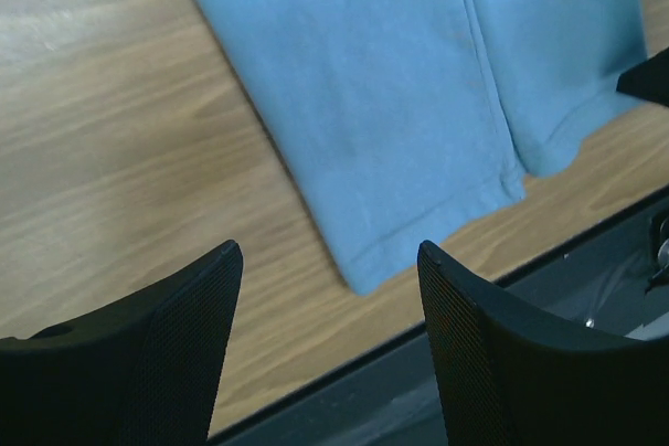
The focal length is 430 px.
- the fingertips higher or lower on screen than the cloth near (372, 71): lower
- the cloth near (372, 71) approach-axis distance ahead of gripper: 11.6 cm
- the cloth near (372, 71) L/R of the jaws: right
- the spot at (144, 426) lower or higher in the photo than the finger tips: lower
